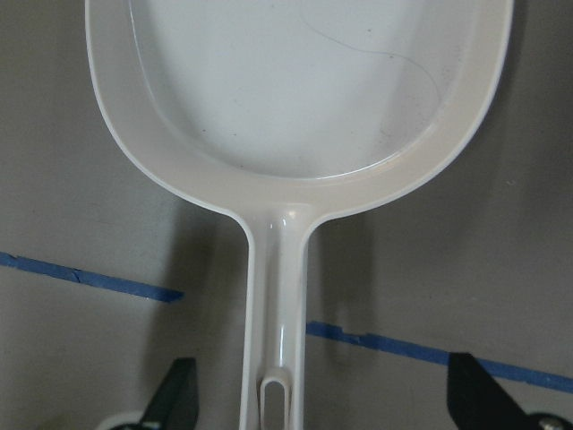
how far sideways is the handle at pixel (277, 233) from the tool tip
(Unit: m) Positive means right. -0.017
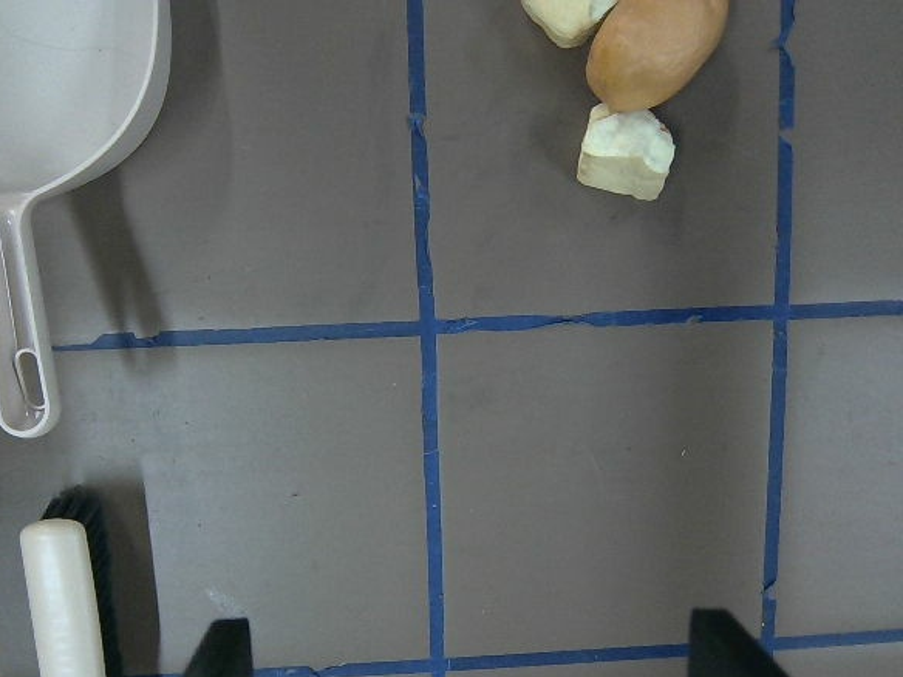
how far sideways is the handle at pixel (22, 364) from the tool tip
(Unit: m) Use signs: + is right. -0.227
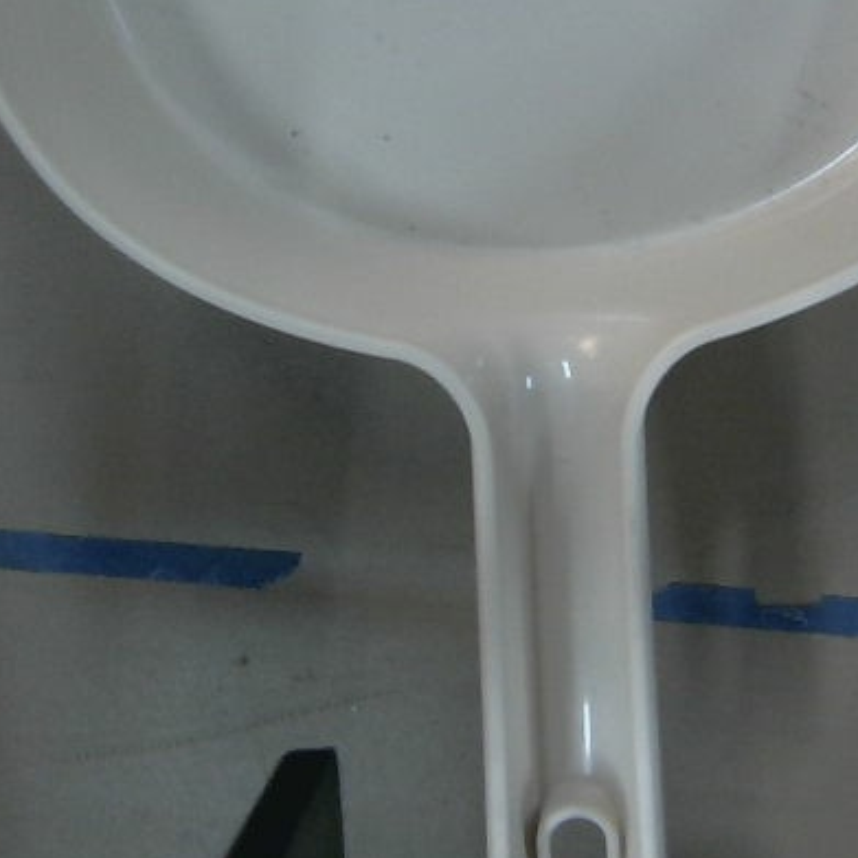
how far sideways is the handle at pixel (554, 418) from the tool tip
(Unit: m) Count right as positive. -0.014
